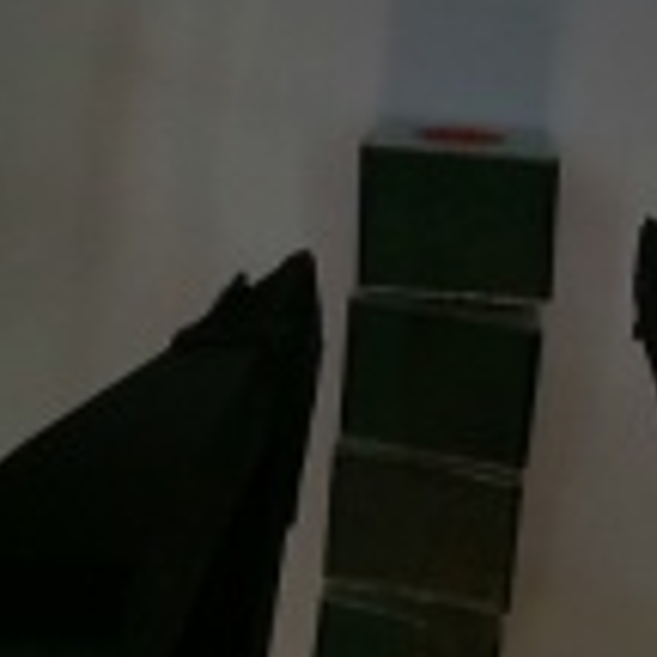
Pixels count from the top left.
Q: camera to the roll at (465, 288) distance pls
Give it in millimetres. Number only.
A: 163
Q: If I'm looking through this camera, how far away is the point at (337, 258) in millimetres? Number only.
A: 215
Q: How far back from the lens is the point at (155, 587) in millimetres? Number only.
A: 83
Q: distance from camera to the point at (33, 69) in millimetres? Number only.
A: 220
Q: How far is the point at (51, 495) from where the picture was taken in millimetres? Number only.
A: 88
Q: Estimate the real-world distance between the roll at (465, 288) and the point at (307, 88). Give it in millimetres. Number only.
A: 65
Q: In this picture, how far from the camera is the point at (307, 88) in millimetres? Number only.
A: 210
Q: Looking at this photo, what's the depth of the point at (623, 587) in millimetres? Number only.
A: 216
